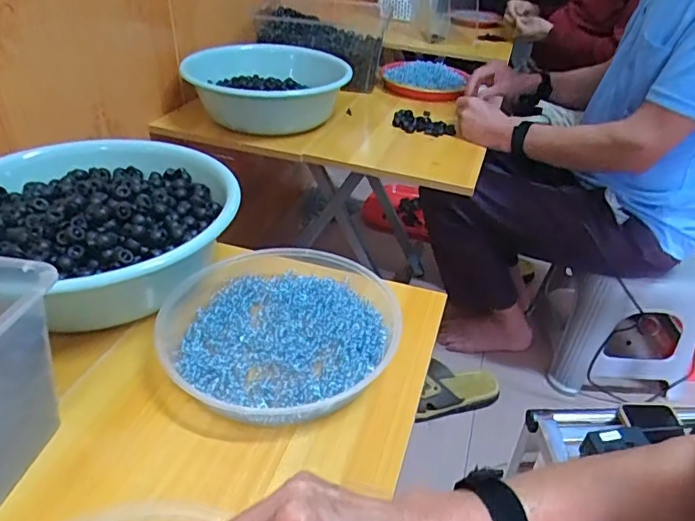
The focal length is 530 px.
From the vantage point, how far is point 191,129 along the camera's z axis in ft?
3.146

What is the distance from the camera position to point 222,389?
0.476 m

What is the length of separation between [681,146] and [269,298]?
0.665 metres

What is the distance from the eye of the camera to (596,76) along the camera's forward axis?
3.376 ft

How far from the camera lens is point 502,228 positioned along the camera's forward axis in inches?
39.87

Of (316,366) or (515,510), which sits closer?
(515,510)

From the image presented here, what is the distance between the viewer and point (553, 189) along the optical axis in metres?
0.978

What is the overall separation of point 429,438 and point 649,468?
76.8cm

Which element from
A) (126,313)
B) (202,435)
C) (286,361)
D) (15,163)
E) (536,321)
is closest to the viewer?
(202,435)

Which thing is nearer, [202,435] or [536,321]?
[202,435]

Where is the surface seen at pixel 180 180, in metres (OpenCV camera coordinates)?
(-0.199, -0.097, 0.655)

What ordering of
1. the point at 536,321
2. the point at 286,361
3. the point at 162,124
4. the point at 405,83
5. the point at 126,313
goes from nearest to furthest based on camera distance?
the point at 286,361 < the point at 126,313 < the point at 162,124 < the point at 405,83 < the point at 536,321

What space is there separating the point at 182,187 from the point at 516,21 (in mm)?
1192

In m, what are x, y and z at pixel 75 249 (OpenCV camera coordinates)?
(-0.254, -0.010, 0.518)

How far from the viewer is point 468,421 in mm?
1069

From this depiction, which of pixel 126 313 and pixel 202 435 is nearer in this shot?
pixel 202 435

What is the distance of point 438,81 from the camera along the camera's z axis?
1.193 metres

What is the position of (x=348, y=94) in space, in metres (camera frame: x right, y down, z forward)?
(0.003, -0.347, 1.105)

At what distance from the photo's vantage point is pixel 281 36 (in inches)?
44.41

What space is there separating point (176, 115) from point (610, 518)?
3.048ft

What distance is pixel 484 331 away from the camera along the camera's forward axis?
3.903 feet

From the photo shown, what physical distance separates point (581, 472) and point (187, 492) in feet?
0.967

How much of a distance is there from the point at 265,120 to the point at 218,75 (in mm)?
138
